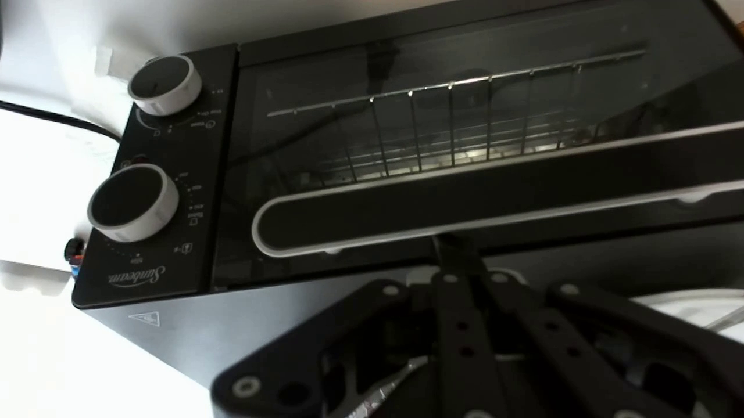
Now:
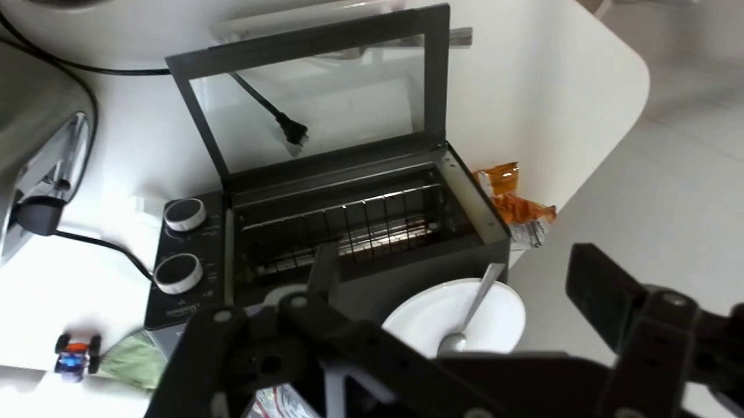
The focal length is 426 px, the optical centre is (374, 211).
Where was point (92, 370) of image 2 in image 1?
hidden
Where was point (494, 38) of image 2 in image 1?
out of view
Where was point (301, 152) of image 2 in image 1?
out of view
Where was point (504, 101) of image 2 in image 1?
out of view
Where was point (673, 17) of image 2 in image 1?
out of view
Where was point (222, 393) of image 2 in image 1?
on the gripper
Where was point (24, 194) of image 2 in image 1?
out of view
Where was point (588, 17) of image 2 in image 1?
out of view
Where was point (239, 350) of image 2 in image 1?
on the gripper
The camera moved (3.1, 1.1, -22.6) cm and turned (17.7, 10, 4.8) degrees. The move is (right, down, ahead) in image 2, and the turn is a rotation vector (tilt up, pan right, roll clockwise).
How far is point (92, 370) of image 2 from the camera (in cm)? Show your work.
Match in image 1: hidden, so can't triangulate
Depth ≈ 63.2 cm
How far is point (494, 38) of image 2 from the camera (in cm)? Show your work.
Match in image 1: out of view, so can't triangulate
Depth ≈ 53.4 cm
